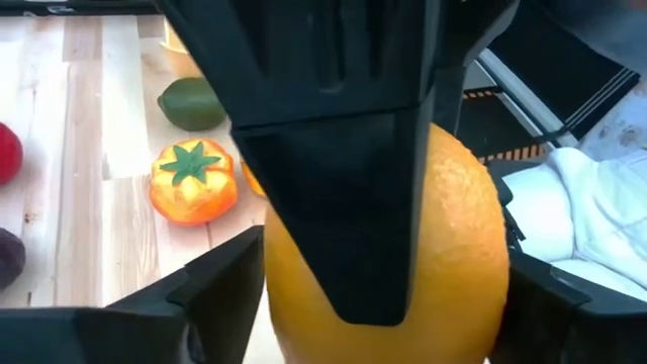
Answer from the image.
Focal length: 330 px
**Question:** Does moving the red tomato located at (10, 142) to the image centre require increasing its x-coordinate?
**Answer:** yes

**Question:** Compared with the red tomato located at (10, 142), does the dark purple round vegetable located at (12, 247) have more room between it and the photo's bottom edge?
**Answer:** no

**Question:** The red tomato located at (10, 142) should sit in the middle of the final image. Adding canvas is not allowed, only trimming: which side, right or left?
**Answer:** right

